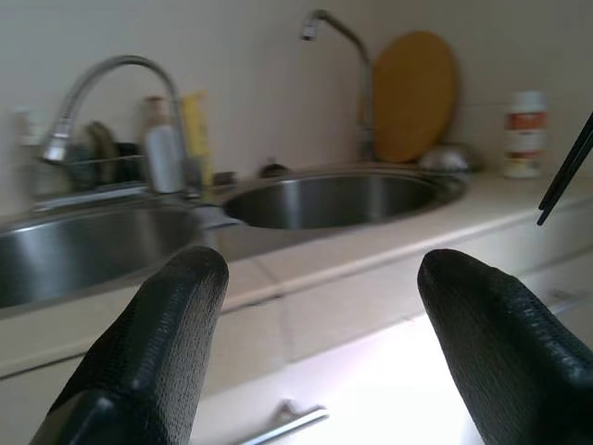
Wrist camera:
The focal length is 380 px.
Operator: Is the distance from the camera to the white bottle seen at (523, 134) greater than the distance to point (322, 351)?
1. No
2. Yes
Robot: 2
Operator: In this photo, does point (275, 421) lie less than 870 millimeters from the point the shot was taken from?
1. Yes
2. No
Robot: 1
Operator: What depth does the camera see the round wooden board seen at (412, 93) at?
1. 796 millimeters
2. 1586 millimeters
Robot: 1
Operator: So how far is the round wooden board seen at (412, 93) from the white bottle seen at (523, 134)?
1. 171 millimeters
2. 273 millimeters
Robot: 2
